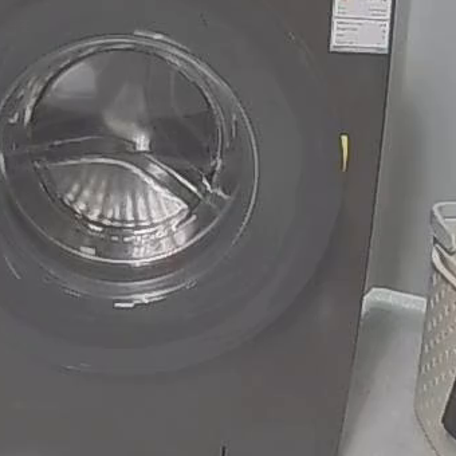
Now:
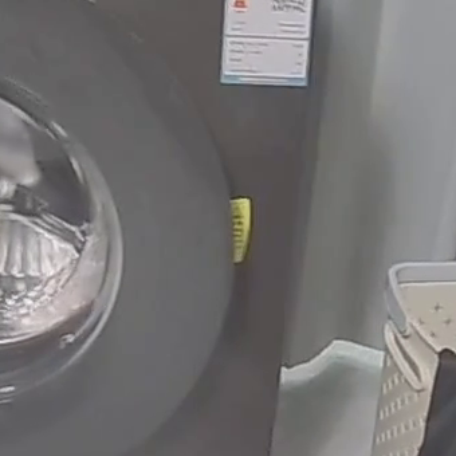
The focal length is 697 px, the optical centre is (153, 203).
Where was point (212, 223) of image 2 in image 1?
[320, 158]
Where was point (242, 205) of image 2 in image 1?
[344, 141]
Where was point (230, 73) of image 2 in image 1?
[335, 44]
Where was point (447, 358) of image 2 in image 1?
out of view
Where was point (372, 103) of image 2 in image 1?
[406, 73]
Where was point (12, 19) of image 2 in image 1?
[181, 4]
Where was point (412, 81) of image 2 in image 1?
[438, 59]
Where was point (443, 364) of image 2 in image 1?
out of view
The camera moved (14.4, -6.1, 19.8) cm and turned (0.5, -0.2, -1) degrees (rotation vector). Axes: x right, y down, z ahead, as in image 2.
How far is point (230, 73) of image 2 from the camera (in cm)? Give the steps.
Same point in image 1: (335, 44)
Lens distortion: too large to triangulate
Depth ≈ 53.6 cm
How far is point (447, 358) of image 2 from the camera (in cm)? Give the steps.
Same point in image 1: out of view, so can't triangulate
Depth ≈ 63.1 cm
